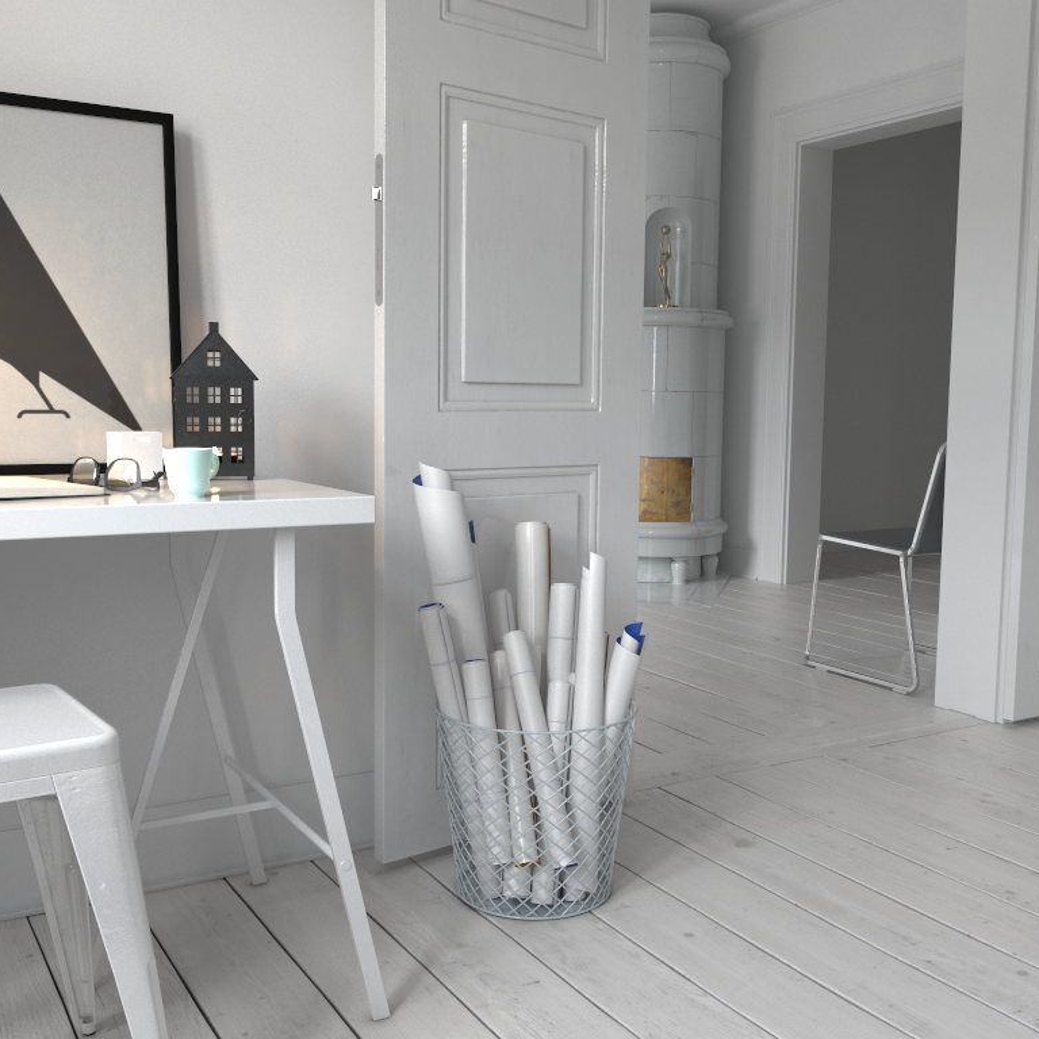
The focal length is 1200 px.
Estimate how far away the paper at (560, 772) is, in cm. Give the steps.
Endpoints: (564, 680), (551, 903)
Real size ≈ 41.5 cm
Size in the image = √((564 − 551)² + (903 − 680)²) = 223 px
Depth = focal length × real size / size in the image = 1200 × 41.5 / 223 = 223.3 cm
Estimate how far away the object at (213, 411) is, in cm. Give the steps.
Endpoints: (220, 333), (217, 475)
Real size ≈ 22.8 cm
Size in the image = √((220 − 217)² + (475 − 333)²) = 142 px
Depth = focal length × real size / size in the image = 1200 × 22.8 / 142 = 192.7 cm
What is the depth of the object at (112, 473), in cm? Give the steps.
Endpoints: (70, 473), (164, 473)
Real size ≈ 13.4 cm
Size in the image = 164 − 70 = 94 px
Depth = focal length × real size / size in the image = 1200 × 13.4 / 94 = 171.1 cm
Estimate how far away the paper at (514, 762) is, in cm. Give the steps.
Endpoints: (503, 650), (526, 869)
Real size ≈ 40.3 cm
Size in the image = √((526 − 503)² + (869 − 650)²) = 220 px
Depth = focal length × real size / size in the image = 1200 × 40.3 / 220 = 219.8 cm
